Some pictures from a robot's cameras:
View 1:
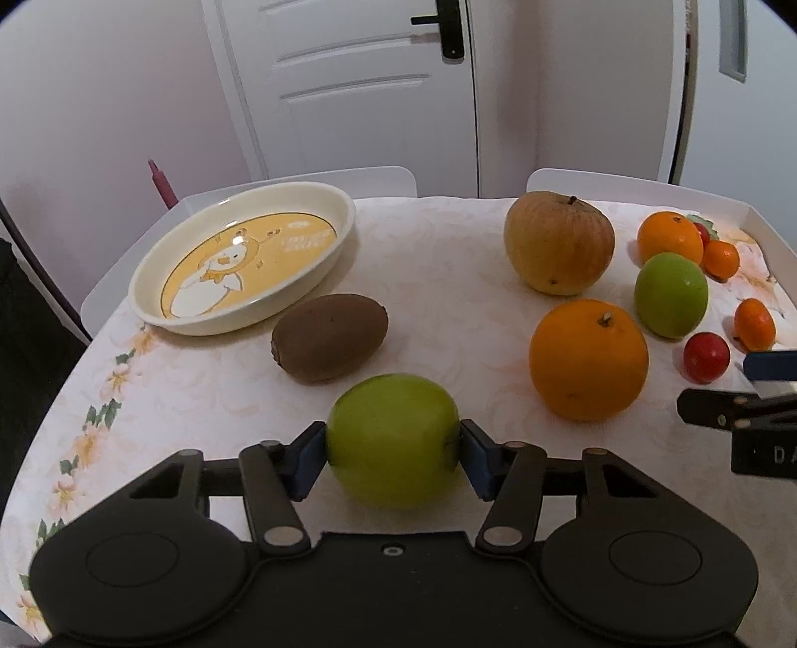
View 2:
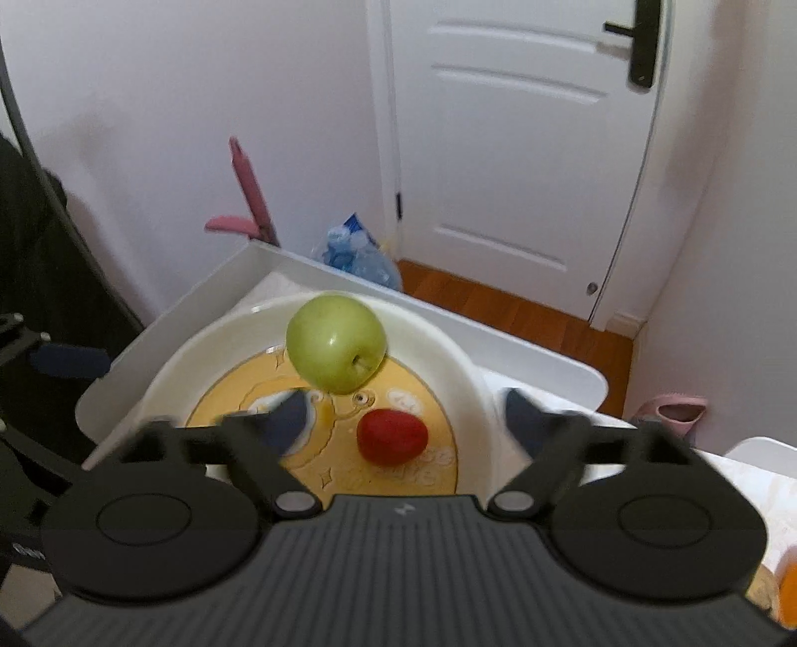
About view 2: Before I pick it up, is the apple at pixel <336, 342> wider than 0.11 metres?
no
